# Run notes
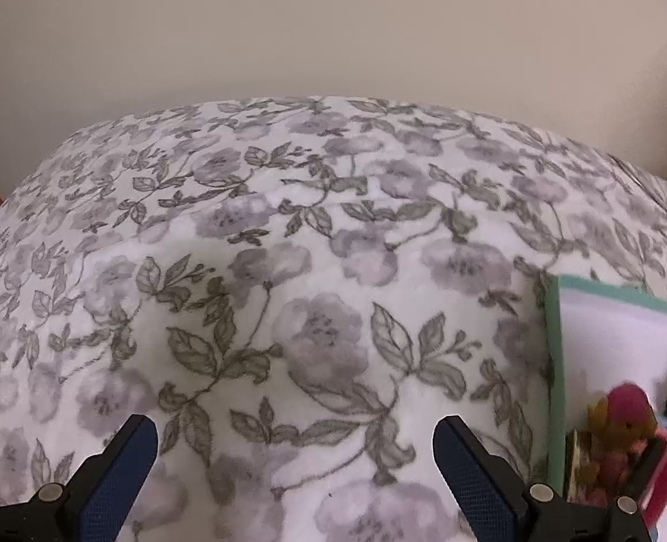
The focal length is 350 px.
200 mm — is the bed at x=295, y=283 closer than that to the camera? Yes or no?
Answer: no
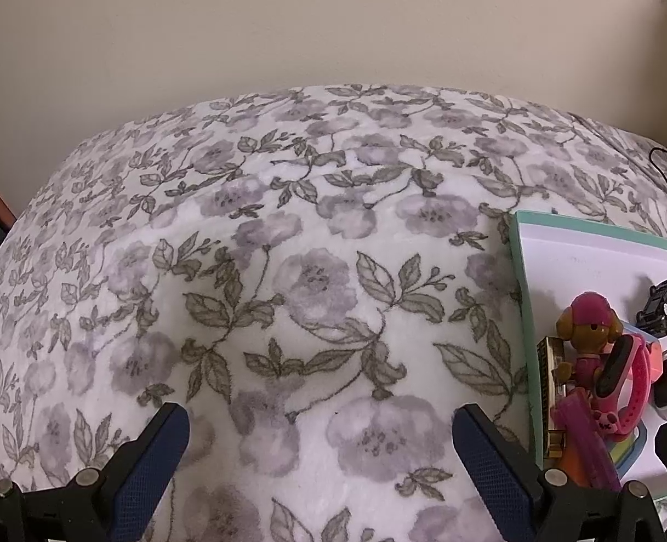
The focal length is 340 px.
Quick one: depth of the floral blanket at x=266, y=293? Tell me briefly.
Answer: The range from the camera to the floral blanket at x=266, y=293 is 269 mm.
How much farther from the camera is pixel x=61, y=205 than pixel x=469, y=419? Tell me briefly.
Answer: Relative to the camera, pixel x=61, y=205 is deeper than pixel x=469, y=419 by 350 mm.
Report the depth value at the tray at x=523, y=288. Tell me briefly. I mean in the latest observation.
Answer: Measured from the camera, the tray at x=523, y=288 is 217 mm away.
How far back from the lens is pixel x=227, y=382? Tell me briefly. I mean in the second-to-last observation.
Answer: Along the camera's viewing axis, pixel x=227, y=382 is 217 mm out.
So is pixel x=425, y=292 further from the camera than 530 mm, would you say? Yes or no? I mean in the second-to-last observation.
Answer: no
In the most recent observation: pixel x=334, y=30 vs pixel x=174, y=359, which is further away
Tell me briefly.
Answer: Between pixel x=174, y=359 and pixel x=334, y=30, the one that lies farther from the camera is pixel x=334, y=30.
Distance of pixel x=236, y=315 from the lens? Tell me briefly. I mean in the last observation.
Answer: The z-distance from the camera to pixel x=236, y=315 is 260 mm.
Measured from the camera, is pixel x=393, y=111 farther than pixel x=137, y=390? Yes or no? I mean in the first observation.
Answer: yes
